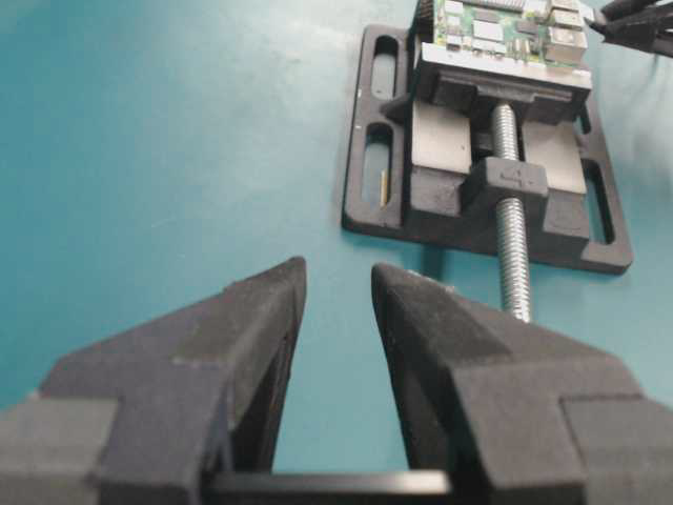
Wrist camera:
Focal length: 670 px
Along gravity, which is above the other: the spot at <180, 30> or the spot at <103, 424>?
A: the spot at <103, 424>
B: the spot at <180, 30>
A

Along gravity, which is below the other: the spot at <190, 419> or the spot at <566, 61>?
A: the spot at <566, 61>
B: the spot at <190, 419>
A

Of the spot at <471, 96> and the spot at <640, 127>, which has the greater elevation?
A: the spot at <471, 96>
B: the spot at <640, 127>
A

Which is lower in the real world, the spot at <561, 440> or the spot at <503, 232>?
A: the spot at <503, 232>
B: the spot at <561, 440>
A

